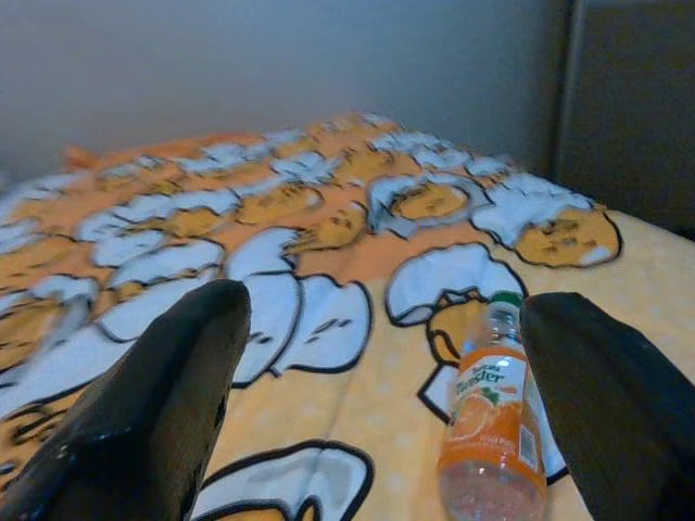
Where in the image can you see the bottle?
(x=495, y=429)

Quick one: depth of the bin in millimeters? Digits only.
not in frame

